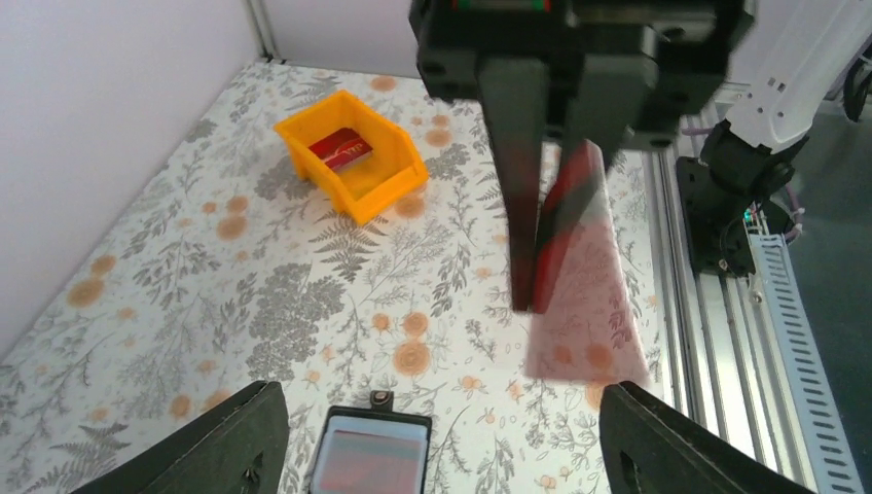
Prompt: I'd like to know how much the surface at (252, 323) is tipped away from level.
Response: About 0°

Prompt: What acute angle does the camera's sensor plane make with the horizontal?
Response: About 36°

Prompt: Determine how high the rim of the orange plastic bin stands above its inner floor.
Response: About 75 mm

